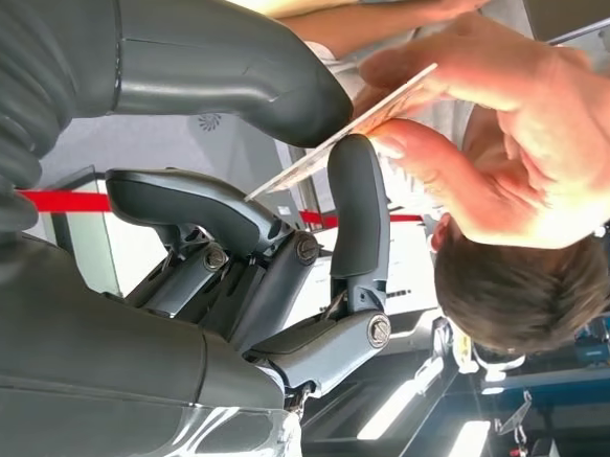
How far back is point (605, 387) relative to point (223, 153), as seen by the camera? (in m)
1.64 metres
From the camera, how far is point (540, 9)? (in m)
0.23 metres
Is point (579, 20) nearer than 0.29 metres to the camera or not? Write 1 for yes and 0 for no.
1
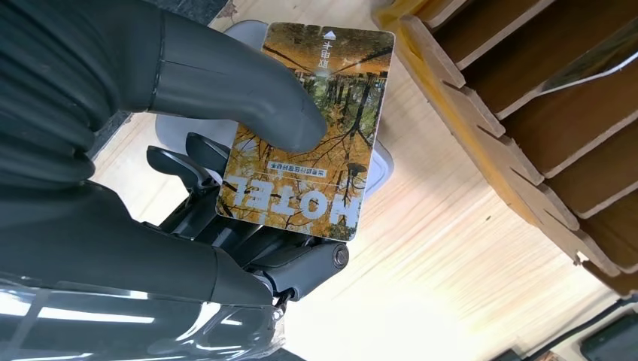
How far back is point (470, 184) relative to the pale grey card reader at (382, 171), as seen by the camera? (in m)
0.05 metres
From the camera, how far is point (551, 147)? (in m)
0.13 metres
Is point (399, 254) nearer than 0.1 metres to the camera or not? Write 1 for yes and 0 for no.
0
